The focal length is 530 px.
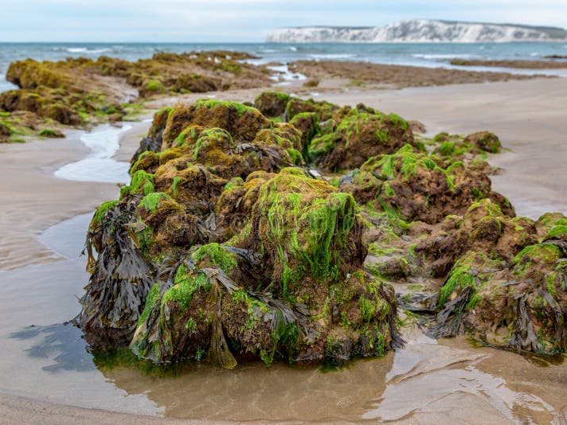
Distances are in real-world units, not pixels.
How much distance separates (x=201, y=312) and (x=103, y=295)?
41.5 inches

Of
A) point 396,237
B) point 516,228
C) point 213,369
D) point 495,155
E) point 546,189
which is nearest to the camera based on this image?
point 213,369

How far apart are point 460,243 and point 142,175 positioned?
10.7 ft

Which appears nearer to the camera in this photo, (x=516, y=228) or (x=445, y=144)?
(x=516, y=228)

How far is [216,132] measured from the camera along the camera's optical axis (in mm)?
6410

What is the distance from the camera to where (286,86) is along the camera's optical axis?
2806cm

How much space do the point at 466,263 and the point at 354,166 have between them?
5.14 meters

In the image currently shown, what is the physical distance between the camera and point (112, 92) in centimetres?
2472

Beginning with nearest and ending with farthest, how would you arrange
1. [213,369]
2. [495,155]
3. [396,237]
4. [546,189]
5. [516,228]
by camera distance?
[213,369] → [516,228] → [396,237] → [546,189] → [495,155]

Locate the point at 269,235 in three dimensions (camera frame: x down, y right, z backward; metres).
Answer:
(0.17, -0.10, -3.99)

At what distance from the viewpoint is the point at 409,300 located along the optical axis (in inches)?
177

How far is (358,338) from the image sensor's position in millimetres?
3699

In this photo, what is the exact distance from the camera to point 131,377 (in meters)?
3.44

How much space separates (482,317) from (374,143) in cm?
607

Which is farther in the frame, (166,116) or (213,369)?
(166,116)

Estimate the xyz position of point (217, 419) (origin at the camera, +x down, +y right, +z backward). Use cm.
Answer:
(117, -38, -299)

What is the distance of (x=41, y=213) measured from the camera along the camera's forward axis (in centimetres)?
683

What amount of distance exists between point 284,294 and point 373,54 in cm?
7294

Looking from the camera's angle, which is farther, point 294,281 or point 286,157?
point 286,157

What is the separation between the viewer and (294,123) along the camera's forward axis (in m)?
11.0

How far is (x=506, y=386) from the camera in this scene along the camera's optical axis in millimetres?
3279

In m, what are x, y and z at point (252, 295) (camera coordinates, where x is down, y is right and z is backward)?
(0.59, -0.22, -3.76)

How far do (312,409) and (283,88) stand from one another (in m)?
24.2
